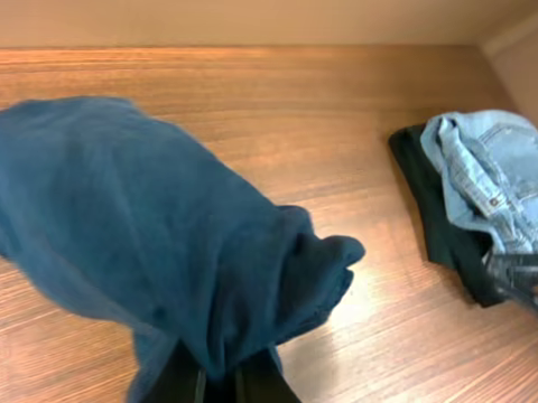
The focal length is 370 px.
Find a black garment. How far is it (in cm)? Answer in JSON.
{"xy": [456, 246], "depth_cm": 47.7}
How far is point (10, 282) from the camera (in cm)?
30.5
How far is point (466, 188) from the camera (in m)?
0.47
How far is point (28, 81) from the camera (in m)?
0.38
